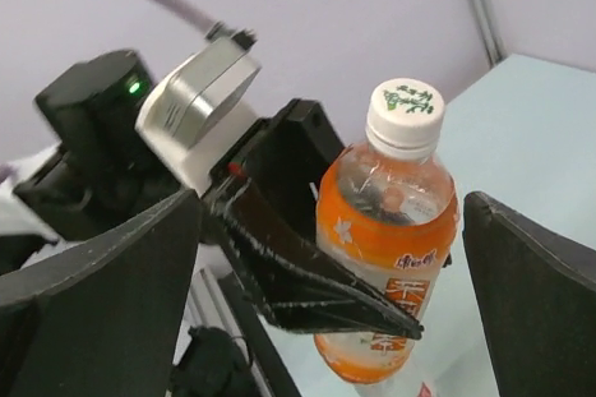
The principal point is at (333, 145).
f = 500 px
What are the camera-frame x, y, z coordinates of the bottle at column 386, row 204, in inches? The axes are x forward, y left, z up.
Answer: (8.5, -0.9, -1.0)
